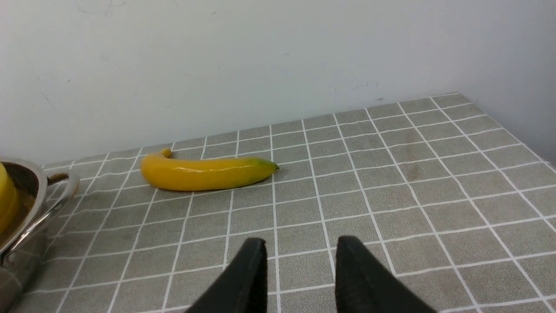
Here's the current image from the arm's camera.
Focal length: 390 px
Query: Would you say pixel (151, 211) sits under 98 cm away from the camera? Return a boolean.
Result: true
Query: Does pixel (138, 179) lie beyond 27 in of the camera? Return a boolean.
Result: false
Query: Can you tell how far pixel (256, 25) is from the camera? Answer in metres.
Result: 0.509 m
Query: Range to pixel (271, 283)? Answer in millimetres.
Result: 331 mm
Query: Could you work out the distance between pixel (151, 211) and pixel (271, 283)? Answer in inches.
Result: 7.4 in
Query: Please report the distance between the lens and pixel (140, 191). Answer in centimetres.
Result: 48.7 cm
